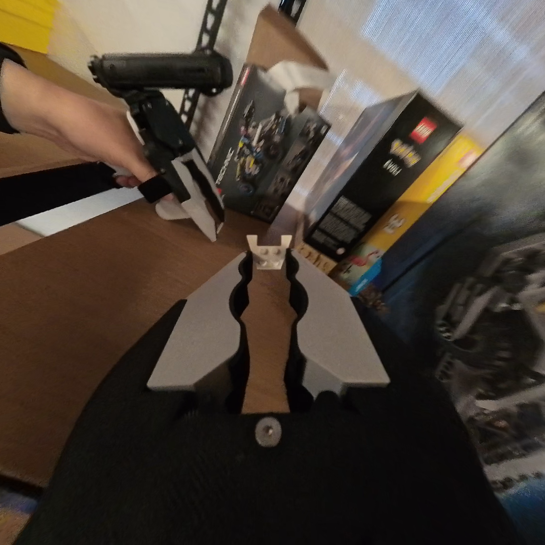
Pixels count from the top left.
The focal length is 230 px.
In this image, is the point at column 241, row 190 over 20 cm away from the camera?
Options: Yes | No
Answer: Yes
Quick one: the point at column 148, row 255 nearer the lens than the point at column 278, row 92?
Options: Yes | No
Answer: Yes
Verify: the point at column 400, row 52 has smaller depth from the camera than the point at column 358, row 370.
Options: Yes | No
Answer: No
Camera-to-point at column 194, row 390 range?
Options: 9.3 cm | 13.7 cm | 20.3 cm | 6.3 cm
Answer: 6.3 cm
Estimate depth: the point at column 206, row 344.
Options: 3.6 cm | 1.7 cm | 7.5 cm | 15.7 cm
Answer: 7.5 cm
